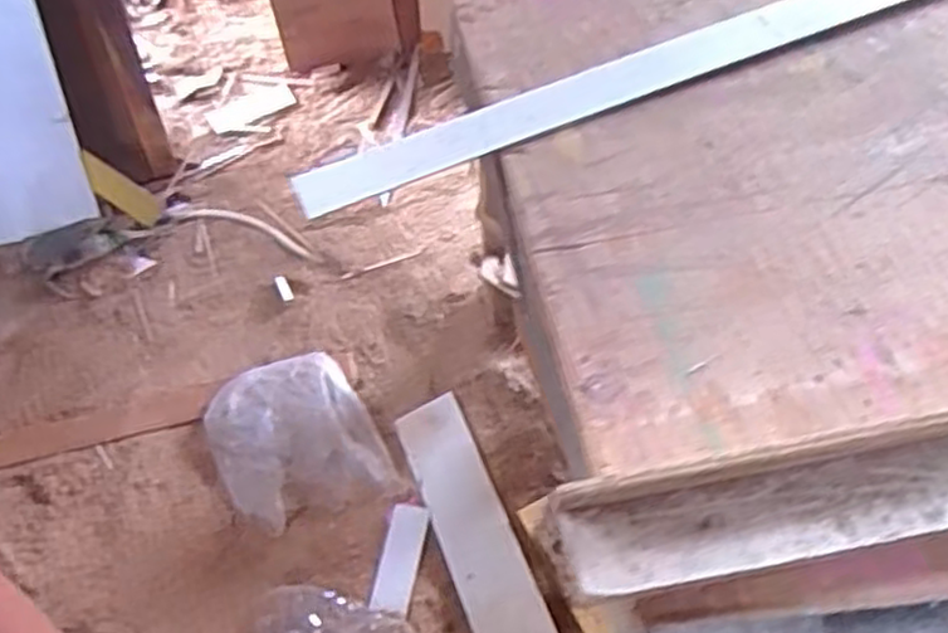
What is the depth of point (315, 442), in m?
1.613
